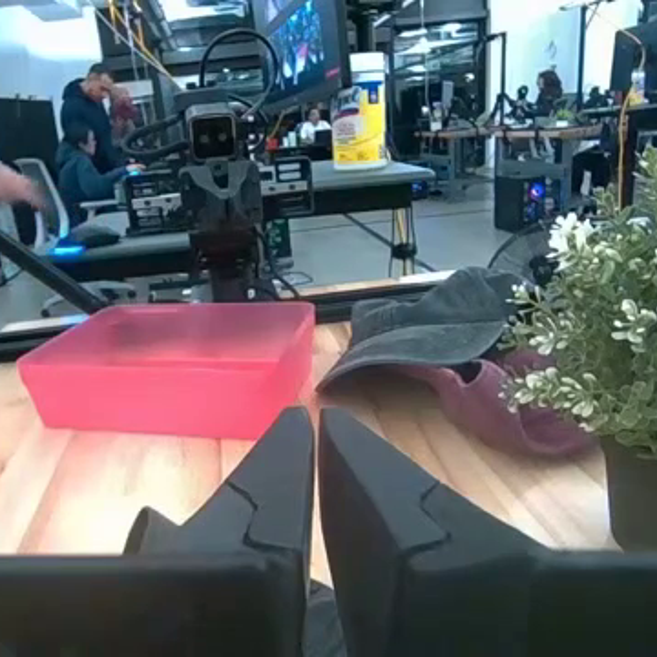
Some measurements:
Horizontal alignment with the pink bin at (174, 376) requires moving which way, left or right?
left

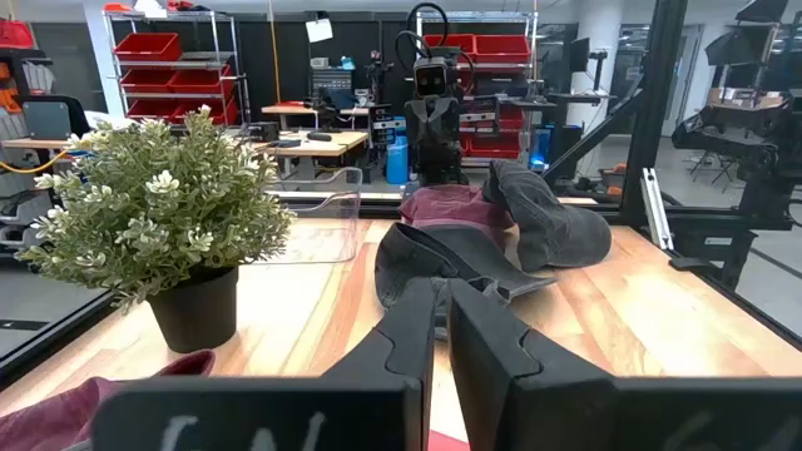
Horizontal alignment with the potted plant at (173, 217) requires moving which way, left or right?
left

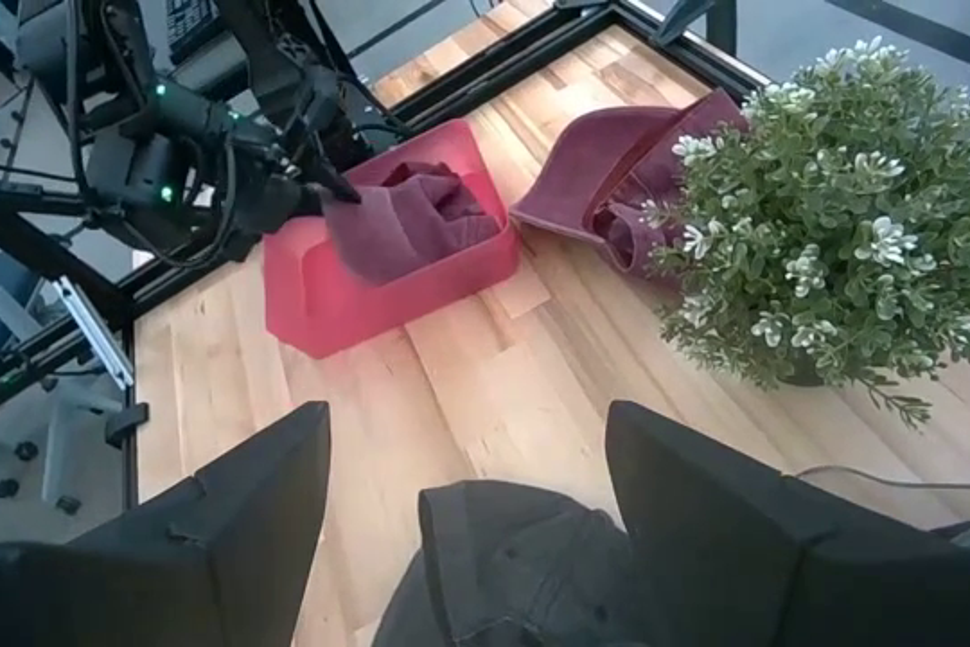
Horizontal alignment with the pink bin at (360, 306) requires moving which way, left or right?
left

